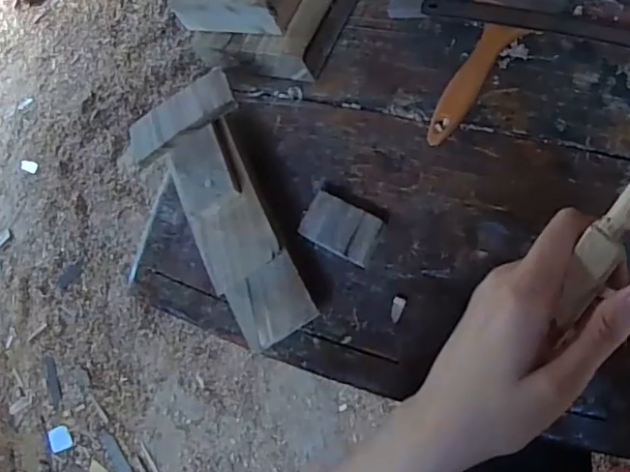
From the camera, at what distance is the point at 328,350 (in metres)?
0.39

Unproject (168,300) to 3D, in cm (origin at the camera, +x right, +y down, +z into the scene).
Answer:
(-11.4, 4.7, 43.9)

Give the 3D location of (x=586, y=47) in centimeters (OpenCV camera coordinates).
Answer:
(19.3, -14.2, 38.8)

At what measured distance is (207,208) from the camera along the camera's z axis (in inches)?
15.47

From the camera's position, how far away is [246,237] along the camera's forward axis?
0.39m

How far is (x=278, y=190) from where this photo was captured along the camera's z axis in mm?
426

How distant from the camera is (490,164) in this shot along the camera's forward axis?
1.258 feet

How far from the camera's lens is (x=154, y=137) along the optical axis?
0.41 m

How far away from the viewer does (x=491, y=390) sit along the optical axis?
0.23m

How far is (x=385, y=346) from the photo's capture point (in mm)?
374

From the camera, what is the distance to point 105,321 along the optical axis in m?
1.52

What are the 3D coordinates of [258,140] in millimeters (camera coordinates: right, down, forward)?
(-46, -70, 451)
